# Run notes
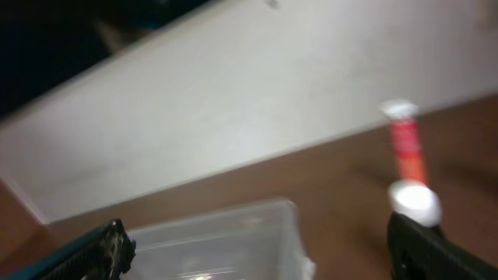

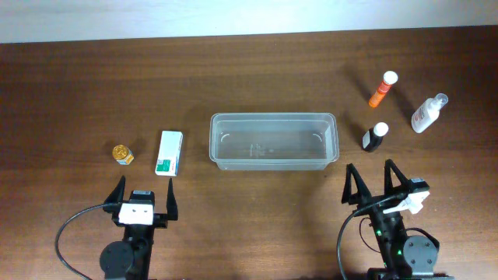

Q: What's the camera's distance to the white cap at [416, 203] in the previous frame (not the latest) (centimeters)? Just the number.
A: 19.8
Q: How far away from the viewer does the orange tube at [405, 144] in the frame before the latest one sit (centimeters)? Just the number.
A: 31.4
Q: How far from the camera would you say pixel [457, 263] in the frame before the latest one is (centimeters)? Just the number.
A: 6.1
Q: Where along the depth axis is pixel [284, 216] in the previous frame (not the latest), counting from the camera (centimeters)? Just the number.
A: 29.1
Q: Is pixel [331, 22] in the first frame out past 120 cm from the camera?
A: Nope
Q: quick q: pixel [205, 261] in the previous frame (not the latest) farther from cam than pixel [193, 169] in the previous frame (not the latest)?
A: Nope
